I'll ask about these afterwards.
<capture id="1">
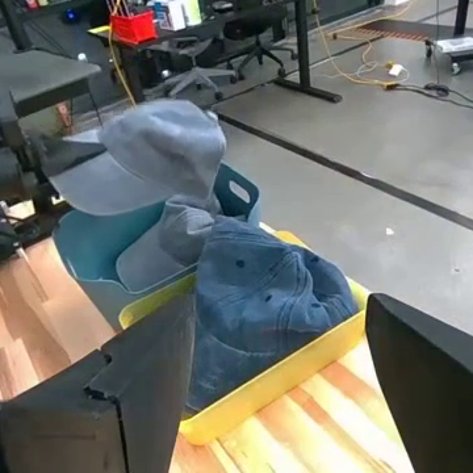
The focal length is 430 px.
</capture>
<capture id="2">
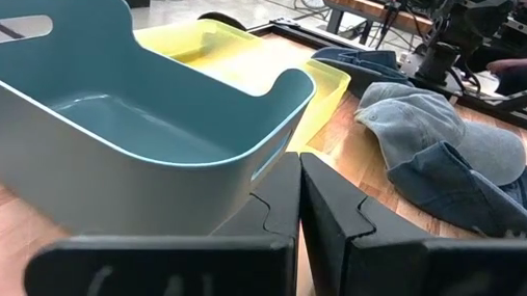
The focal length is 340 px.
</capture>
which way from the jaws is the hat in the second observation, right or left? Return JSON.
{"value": "right"}
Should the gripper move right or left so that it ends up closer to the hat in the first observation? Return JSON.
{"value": "left"}
